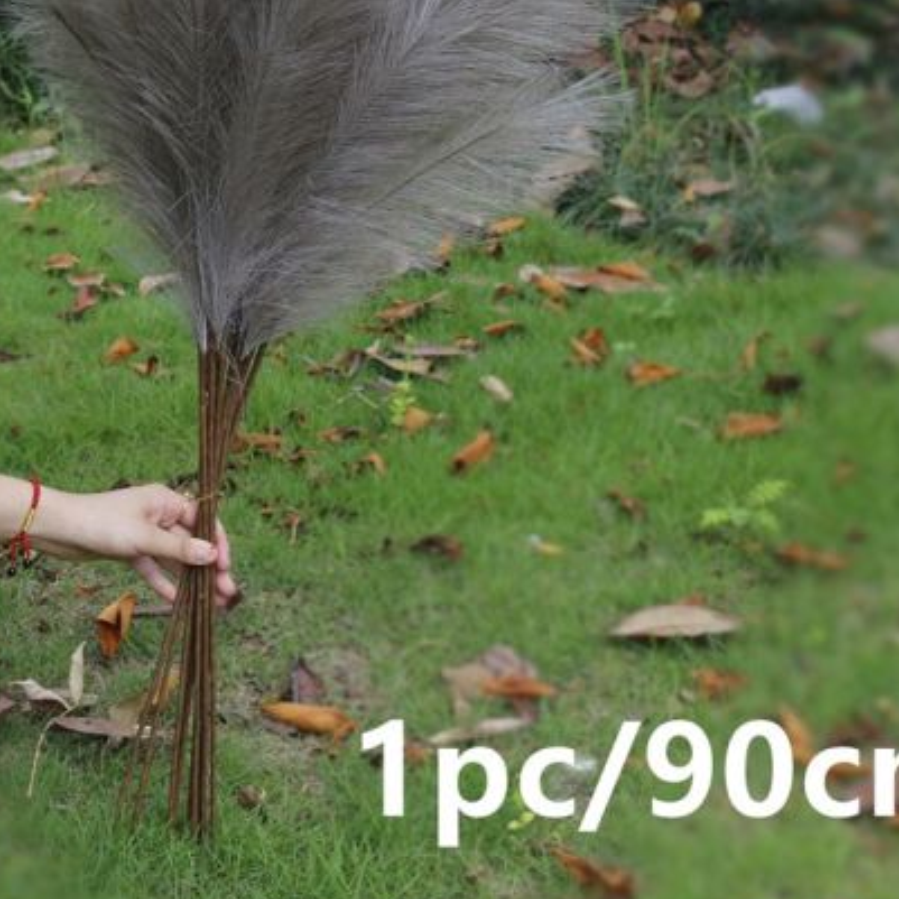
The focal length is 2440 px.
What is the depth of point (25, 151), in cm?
183.5
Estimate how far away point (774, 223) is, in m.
1.878
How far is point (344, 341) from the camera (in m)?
1.876
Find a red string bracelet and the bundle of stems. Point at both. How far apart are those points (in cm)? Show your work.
Red string bracelet: at (21, 534), depth ≈ 172.1 cm
Bundle of stems: at (314, 7), depth ≈ 166.3 cm
Difference in the image plane ≈ 42.2 cm
Depth difference = 172.1 − 166.3 = 5.8 cm
Distance = √(difference in the image plane² + depth difference²) = √(42.2² + 5.8²) = 42.6 cm
